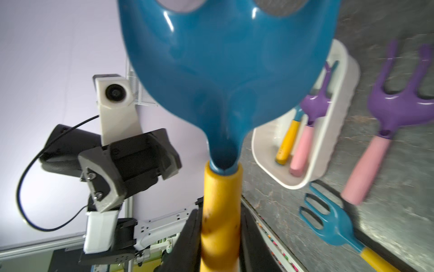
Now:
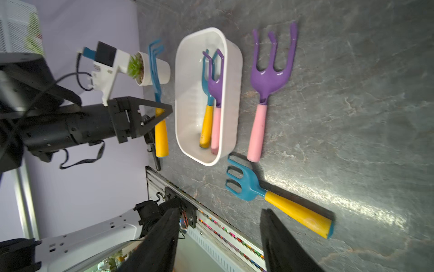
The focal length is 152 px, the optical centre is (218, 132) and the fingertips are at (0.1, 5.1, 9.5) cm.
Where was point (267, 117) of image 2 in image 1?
[386, 155]
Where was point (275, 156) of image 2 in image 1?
[388, 208]
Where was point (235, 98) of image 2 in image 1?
[338, 120]
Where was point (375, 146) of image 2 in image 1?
out of view
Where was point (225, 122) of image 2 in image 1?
[321, 147]
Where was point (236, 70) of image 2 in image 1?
[348, 88]
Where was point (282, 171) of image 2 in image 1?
[399, 232]
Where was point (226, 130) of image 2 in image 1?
[320, 156]
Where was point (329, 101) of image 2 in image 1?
out of view
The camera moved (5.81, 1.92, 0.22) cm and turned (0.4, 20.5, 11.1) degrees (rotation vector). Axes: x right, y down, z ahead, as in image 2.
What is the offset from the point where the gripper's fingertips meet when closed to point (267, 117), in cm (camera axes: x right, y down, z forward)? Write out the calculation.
In image 1: (386, 155)
Lens distortion: small
With the camera's turn undone = (386, 155) rotated by (-0.4, -20.5, -11.1) degrees = (298, 130)
Parallax in x = 298 − 267 = 31 px
Pixels from centre = 298 − 218 = 80 px
Depth = (focal length × move right − pixels from centre × move ahead) / parallax = (152 × 5.81 − 80 × 0.22) / 31 = (883.12 − 17.6) / 31 = 865.52 / 31 = 27.9 cm
Right of the camera ≈ 9.0 cm
Down from the camera ≈ -2.4 cm
Offset = (right, down, depth) − fingertips = (9.0, -2.4, 27.9) − (0.1, 5.1, 9.5) = (8.9, -7.5, 18.4) cm
Is that point where the fingertips would close? no
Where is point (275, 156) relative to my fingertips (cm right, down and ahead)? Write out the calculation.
In image 1: (388, 208)
Lens distortion: small
With the camera's turn undone = (388, 208) rotated by (-0.4, -20.5, -11.1) degrees = (306, 169)
Parallax in x = 306 − 275 = 31 px
Pixels from centre = 306 − 218 = 88 px
Depth = (focal length × move right − pixels from centre × move ahead) / parallax = (152 × 5.81 − 88 × 0.22) / 31 = (883.12 − 19.36) / 31 = 863.76 / 31 = 27.9 cm
Right of the camera ≈ 10.5 cm
Down from the camera ≈ 4.2 cm
Offset = (right, down, depth) − fingertips = (10.5, 4.2, 27.9) − (0.1, 5.1, 9.5) = (10.4, -0.9, 18.4) cm
Is that point where the fingertips would close? no
